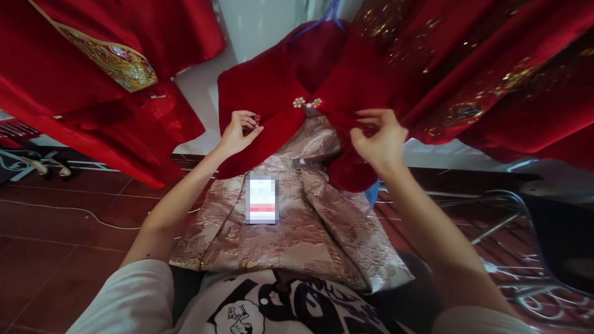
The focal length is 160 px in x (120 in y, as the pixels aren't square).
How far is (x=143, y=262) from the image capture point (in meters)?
0.157

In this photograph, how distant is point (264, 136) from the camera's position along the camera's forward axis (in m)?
0.370

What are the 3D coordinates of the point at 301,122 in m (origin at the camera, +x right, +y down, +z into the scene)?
(0.007, -0.129, 0.378)

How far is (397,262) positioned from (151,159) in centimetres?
88.6

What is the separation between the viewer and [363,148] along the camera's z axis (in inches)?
11.81

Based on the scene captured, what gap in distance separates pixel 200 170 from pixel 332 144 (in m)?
0.309

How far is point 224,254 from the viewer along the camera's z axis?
0.254 metres

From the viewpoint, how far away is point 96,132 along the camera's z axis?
35.8 centimetres

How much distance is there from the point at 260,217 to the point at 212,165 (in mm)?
199

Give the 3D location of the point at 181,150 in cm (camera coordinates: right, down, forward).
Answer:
(-72.7, -14.4, 90.4)

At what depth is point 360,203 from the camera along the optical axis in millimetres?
469

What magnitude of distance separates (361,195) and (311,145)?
0.236 metres

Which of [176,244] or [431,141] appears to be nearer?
[176,244]

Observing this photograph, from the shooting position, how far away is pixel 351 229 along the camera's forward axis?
371 millimetres

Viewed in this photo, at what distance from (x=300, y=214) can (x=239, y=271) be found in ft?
0.636

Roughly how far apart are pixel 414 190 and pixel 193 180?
364 millimetres

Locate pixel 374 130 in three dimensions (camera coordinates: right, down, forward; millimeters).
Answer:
(125, -80, 321)

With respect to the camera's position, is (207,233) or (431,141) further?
(431,141)

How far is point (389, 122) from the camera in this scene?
0.291 m

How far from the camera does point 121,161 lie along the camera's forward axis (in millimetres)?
439
